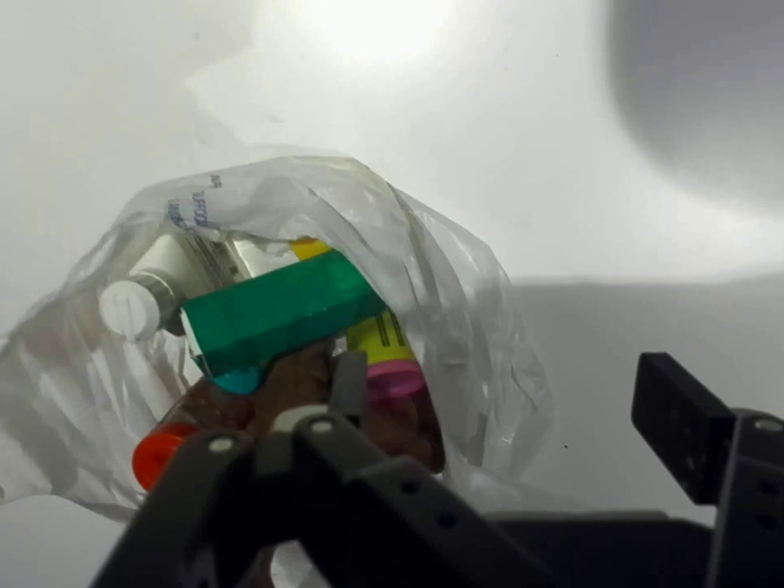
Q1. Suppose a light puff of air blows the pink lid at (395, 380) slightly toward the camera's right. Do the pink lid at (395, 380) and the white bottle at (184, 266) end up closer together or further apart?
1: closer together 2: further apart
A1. 2

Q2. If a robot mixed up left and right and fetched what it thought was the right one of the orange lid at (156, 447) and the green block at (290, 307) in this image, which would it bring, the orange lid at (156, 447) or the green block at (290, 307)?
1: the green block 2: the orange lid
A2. 2

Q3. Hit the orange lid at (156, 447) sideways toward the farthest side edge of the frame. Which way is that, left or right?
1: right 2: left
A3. 1

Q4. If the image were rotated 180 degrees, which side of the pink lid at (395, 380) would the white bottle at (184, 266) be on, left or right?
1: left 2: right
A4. 2

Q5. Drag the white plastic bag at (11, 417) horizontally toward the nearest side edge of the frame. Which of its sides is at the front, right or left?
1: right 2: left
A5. 2

